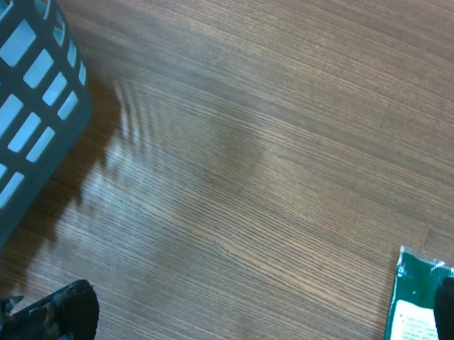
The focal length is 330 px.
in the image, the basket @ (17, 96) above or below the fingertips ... above
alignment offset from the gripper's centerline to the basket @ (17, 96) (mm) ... left by 143, then up by 35
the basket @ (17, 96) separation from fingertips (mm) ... 188
